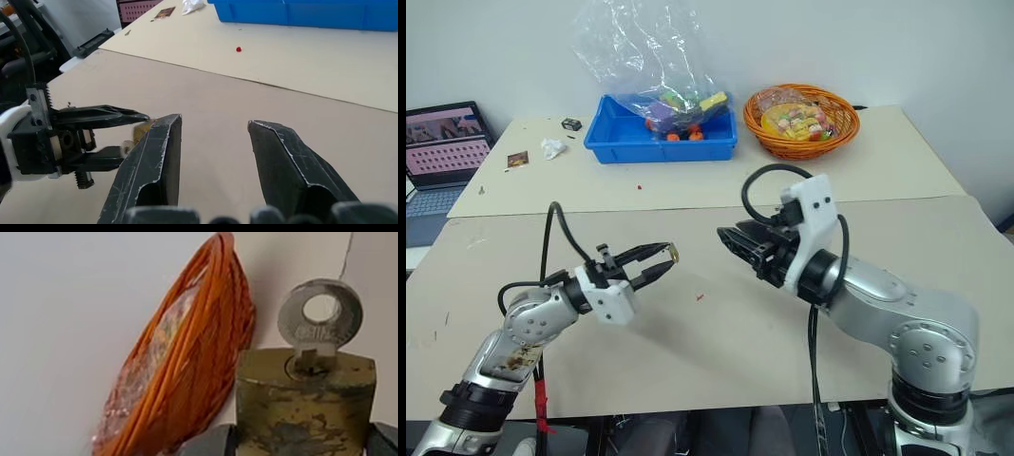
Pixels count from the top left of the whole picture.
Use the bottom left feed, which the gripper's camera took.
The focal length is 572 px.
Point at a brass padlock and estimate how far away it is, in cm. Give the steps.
Pixel: (306, 410)
Opposite edges: (237, 370), (374, 398)
Size in pixels = sqrt((374 - 237)**2 + (398 - 370)**2) = 140 px
Physical size ~ 2.5 cm
Depth = focal length * physical size / size in pixels = 572 * 2.5 / 140 = 10.2 cm
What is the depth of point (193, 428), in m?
0.512
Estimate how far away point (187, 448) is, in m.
0.091
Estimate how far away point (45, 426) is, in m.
0.651
